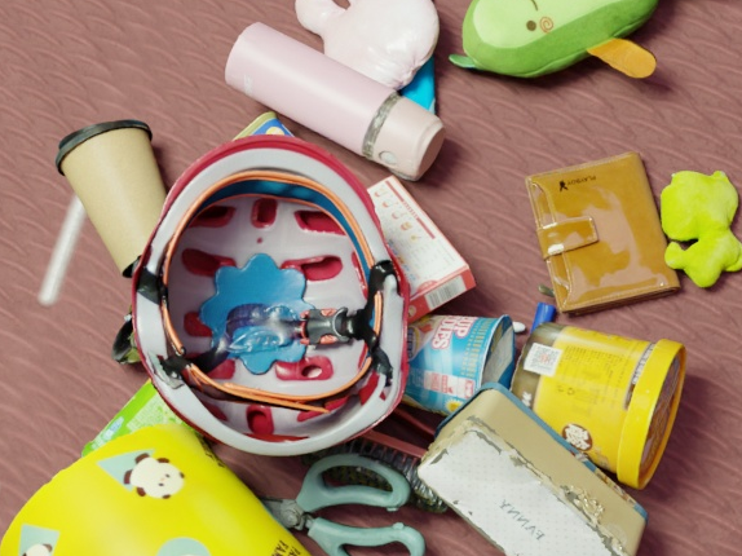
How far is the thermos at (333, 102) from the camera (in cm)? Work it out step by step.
Edge pixels: (232, 46), (437, 155)
Physical size across the line of sight ≈ 20.9 cm
Size in the image = sqrt((437 - 232)^2 + (155 - 46)^2) = 232 px
Focal length ≈ 1190 px
Depth = focal length * physical size / size in the image = 1190 * 20.9 / 232 = 107.2 cm
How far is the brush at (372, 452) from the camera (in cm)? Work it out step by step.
Edge pixels: (302, 460), (438, 496)
Physical size across the line of sight ≈ 11.7 cm
Size in the image = sqrt((438 - 302)^2 + (496 - 460)^2) = 141 px
Depth = focal length * physical size / size in the image = 1190 * 11.7 / 141 = 98.7 cm
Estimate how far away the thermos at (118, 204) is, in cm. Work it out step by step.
Edge pixels: (67, 135), (140, 255)
Physical size across the line of sight ≈ 12.9 cm
Size in the image = sqrt((140 - 67)^2 + (255 - 135)^2) = 140 px
Depth = focal length * physical size / size in the image = 1190 * 12.9 / 140 = 109.7 cm
